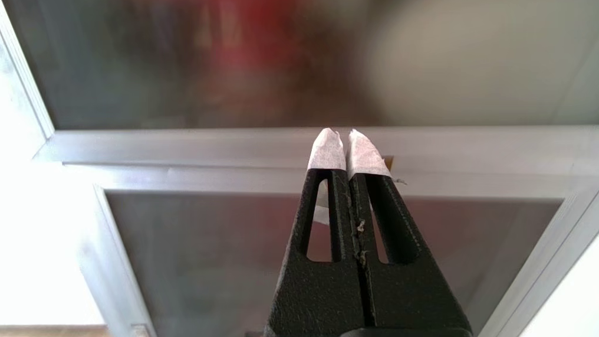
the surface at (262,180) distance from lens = 41.1 cm
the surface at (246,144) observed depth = 38.4 cm
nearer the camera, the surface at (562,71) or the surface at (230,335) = The surface at (562,71)
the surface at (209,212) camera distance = 44.5 cm
